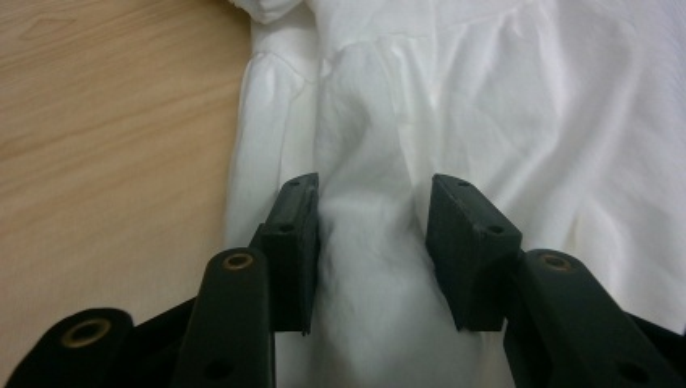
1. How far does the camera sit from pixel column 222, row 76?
0.142 metres
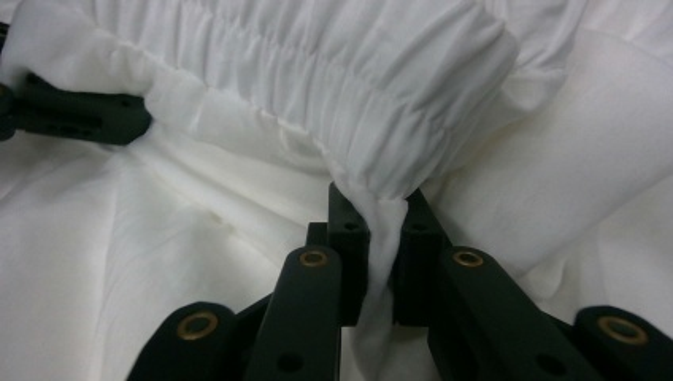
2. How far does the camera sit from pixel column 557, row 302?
0.093 metres
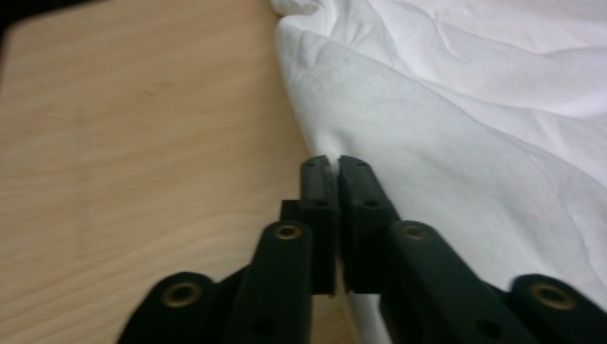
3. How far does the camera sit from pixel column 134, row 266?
0.188 metres
